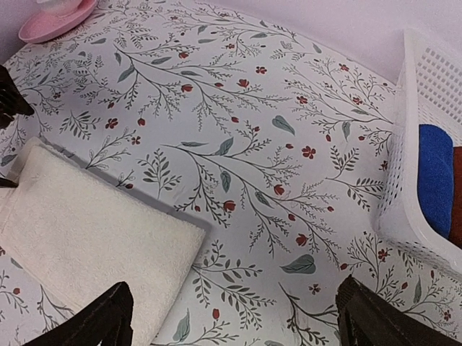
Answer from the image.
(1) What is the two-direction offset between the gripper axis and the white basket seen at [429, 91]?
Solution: 33.5 centimetres right and 7.7 centimetres up.
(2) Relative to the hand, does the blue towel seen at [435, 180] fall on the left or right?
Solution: Right.
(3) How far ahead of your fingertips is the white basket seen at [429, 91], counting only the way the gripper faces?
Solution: Approx. 27.4 centimetres.
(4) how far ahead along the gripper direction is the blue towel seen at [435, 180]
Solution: Approx. 10.7 centimetres.
